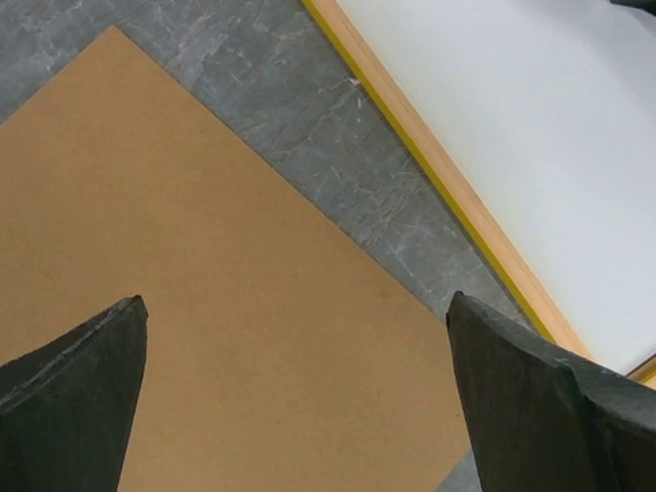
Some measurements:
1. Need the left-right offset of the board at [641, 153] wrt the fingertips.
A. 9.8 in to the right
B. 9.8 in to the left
A
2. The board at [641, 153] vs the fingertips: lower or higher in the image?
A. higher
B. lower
A
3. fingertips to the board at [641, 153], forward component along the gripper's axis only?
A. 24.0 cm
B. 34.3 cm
A
